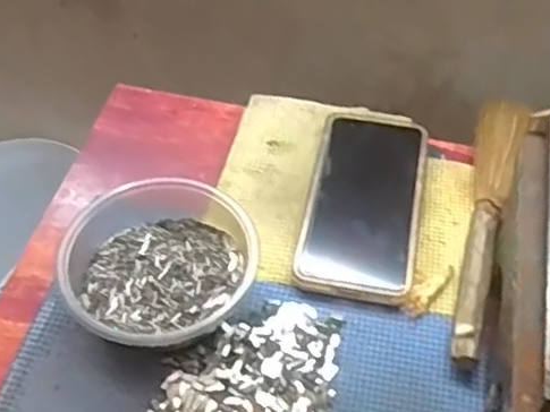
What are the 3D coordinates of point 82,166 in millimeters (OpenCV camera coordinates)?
(-146, -30, 545)

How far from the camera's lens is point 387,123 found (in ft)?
1.789

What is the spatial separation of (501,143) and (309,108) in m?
0.150

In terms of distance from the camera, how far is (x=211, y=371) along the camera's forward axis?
416mm

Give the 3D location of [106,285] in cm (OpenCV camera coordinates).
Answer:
(-10.2, 4.8, 43.4)

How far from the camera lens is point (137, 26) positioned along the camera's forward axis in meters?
0.849

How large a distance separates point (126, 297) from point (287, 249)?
0.367 feet

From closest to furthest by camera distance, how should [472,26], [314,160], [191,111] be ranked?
[314,160] → [191,111] → [472,26]

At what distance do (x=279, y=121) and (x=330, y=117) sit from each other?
40mm

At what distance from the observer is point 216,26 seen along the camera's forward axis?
80.6 cm

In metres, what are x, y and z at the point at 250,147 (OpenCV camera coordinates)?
(-0.019, -0.044, 0.538)

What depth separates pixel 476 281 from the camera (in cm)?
44.1

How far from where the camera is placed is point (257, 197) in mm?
506

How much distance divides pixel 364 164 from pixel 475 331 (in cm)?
14.9

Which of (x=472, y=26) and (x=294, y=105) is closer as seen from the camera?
(x=294, y=105)

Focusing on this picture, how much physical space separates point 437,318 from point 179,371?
16.1 centimetres

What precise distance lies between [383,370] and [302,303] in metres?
0.067

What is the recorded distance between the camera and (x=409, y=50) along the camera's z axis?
2.305 ft

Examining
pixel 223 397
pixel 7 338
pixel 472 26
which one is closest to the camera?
pixel 223 397

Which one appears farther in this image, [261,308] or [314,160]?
[314,160]

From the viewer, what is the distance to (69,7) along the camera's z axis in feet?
2.905

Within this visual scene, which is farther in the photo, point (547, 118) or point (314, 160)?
point (314, 160)

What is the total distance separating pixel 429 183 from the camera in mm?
519
